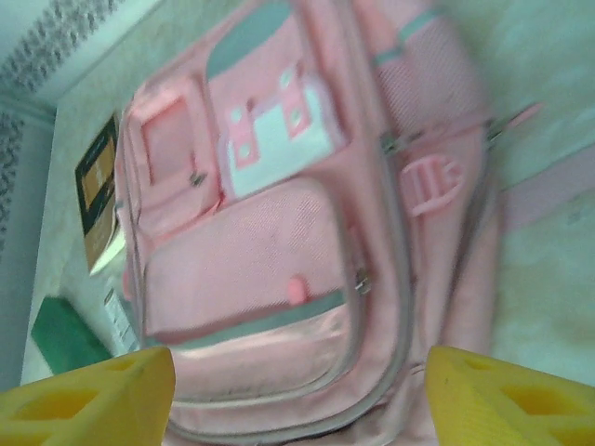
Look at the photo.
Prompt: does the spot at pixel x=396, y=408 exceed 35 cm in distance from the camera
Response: no

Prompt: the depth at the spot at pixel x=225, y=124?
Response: 33.0 cm

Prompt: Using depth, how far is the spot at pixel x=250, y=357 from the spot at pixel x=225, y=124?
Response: 20.1 cm

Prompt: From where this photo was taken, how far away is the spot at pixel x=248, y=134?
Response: 30.9 cm

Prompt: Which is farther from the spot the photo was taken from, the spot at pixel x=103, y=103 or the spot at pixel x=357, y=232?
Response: the spot at pixel x=103, y=103

